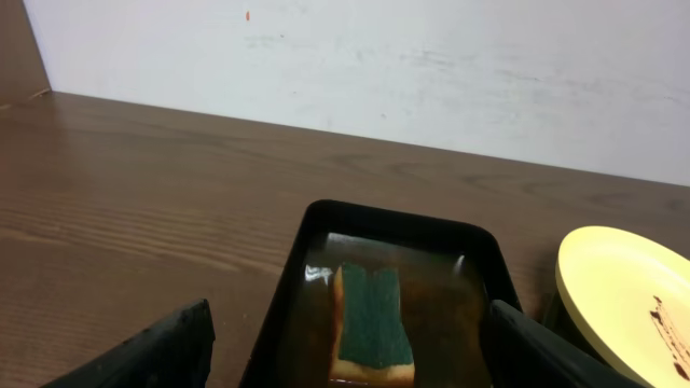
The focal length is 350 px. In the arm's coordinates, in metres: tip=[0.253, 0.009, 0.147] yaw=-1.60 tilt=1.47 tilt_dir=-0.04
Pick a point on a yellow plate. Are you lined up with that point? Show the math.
Yellow plate: at (617, 269)
Where the gripper would land if lowered vertically: below the picture
Offset right in the picture ≈ 0.289 m
Offset up in the picture ≈ 0.191 m
Picture right, in the arm's axes = (cos(yaw), sin(yaw)) = (cos(-1.60), sin(-1.60)) = (-0.029, -1.000)
Picture up, in the arm's axes = (-sin(yaw), cos(yaw)) = (1.000, -0.029)
Move = offset right · picture right + offset up · picture up = 0.289 · (-0.029, -1.000) + 0.191 · (1.000, -0.029) = (0.183, -0.295) m
Target = tip + move = (0.253, 0.009) + (0.183, -0.295) = (0.436, -0.286) m
Distance to move = √(0.183² + (-0.295)²) = 0.347 m
Lined up (within 0.02 m)? 0.347 ≥ 0.02, so no
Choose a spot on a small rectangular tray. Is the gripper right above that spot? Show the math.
Small rectangular tray: at (442, 252)
Where the gripper would land if lowered vertically: below the picture
Offset right in the picture ≈ 0.121 m
Offset up in the picture ≈ 0.216 m
Picture right, in the arm's axes = (cos(yaw), sin(yaw)) = (cos(-1.60), sin(-1.60)) = (-0.029, -1.000)
Picture up, in the arm's axes = (-sin(yaw), cos(yaw)) = (1.000, -0.029)
Move = offset right · picture right + offset up · picture up = 0.121 · (-0.029, -1.000) + 0.216 · (1.000, -0.029) = (0.212, -0.127) m
Target = tip + move = (0.253, 0.009) + (0.212, -0.127) = (0.465, -0.118) m
Distance to move = √(0.212² + (-0.127)²) = 0.247 m
Lined up (within 0.02 m)? 0.247 ≥ 0.02, so no
